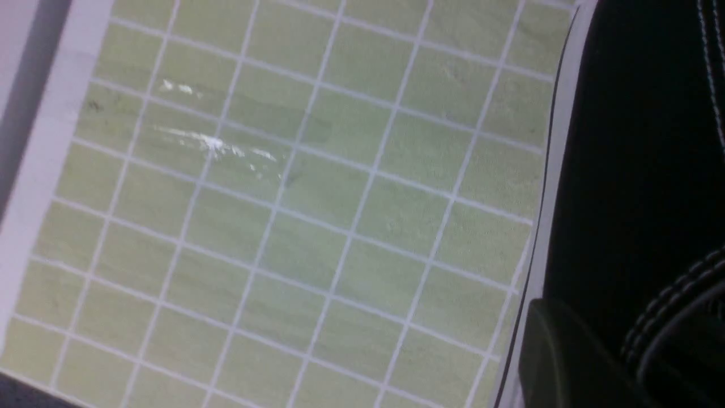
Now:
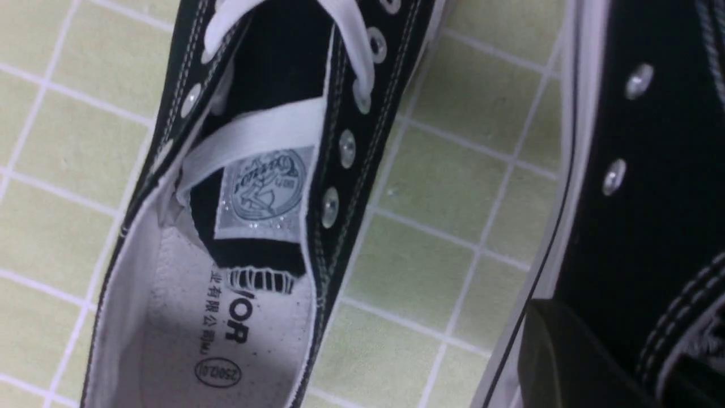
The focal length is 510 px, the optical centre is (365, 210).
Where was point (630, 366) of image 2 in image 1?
on the gripper
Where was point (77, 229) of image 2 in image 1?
[400, 273]
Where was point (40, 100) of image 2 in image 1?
[370, 183]
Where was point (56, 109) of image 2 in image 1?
[381, 189]
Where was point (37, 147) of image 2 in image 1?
[370, 216]
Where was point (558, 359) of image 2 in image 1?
on the gripper
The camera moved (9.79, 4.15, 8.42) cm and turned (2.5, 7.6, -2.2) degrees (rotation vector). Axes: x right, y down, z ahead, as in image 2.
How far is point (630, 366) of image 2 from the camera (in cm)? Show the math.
Match in image 1: it moves with the camera, so can't triangulate
Estimated depth ≈ 9.2 cm
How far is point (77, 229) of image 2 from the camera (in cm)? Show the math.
Match in image 1: (400, 273)
Lens distortion: small
With the camera's turn undone = (400, 273) rotated by (-2.5, -7.6, 2.2) degrees = (329, 296)
Disparity in x = 329 - 77 = 252 px
Pixels from centre = 329 - 365 = -36 px
Depth = (focal length × move right - pixels from centre × move ahead) / disparity = (510 × 9.79 - (-36) × 8.42) / 252 = (4992.9 - (-303.12)) / 252 = 5296.02 / 252 = 21.0 cm
